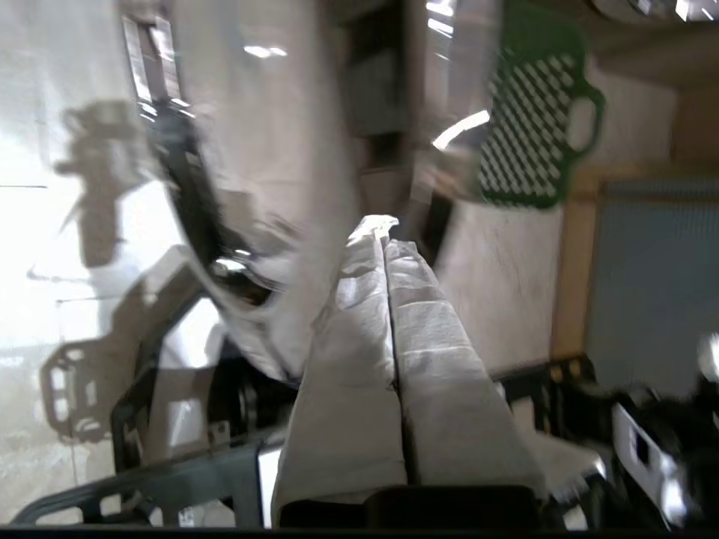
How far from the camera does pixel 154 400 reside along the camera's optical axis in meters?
0.776

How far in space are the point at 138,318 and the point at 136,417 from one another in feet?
0.820

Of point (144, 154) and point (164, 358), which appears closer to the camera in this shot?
point (164, 358)

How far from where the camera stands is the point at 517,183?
45.96 inches

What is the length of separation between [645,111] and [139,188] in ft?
5.283

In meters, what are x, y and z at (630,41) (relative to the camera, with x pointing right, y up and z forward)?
(0.741, 0.626, 1.362)

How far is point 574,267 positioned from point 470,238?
0.408m

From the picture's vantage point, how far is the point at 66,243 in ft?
2.846

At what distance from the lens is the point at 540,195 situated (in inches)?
43.82

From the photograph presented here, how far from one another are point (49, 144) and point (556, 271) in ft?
4.664

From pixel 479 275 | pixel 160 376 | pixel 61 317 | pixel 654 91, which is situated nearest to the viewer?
pixel 160 376

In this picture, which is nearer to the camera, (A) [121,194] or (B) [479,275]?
(A) [121,194]

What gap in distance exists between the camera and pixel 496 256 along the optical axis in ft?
4.760

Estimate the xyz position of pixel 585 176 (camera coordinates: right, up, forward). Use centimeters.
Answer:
(67.1, 28.0, 148.4)

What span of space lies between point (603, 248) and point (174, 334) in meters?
1.211

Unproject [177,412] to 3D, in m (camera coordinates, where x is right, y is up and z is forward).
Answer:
(-0.304, -0.235, 0.783)

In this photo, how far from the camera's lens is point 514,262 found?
4.895 ft

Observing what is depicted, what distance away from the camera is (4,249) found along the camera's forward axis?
822mm

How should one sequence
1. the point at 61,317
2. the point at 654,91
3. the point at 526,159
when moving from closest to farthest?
the point at 61,317
the point at 526,159
the point at 654,91

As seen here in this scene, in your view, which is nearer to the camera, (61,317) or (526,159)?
(61,317)

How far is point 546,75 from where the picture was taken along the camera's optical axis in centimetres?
111.0

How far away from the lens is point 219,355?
0.797 m

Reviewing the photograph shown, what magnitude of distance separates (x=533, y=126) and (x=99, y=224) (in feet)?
3.148
